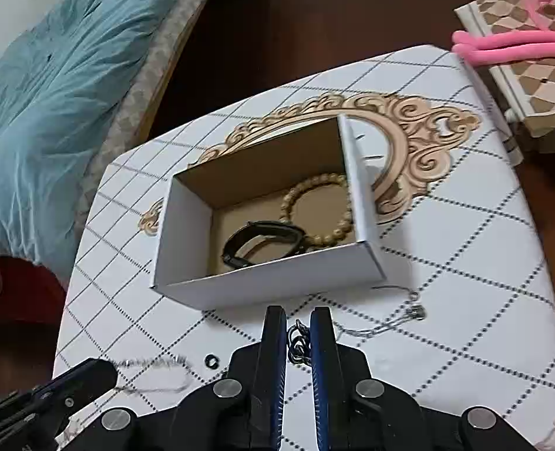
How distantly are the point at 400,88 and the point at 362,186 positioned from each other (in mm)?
175

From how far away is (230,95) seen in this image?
4.467ft

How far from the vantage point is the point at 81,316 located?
43.3 centimetres

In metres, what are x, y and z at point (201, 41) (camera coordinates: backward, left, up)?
(-1.804, 0.432, 1.020)

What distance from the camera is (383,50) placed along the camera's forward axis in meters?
1.11

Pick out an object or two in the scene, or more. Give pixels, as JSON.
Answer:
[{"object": "bead bracelet", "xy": [318, 211]}]

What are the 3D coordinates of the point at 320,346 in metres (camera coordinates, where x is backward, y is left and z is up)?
(-0.094, -0.012, -0.033)

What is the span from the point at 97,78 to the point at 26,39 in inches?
66.84

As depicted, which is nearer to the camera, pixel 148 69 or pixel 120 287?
pixel 120 287

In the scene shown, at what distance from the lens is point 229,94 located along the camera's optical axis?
4.496 ft

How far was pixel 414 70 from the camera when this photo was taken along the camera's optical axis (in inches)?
14.61

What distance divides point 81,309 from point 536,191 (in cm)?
88.4

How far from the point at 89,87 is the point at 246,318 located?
0.58m

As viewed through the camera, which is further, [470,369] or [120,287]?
[120,287]

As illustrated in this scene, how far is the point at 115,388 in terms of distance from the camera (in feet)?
1.14

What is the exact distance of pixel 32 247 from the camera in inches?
18.70

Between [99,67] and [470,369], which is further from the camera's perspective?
[99,67]

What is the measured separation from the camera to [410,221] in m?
0.29
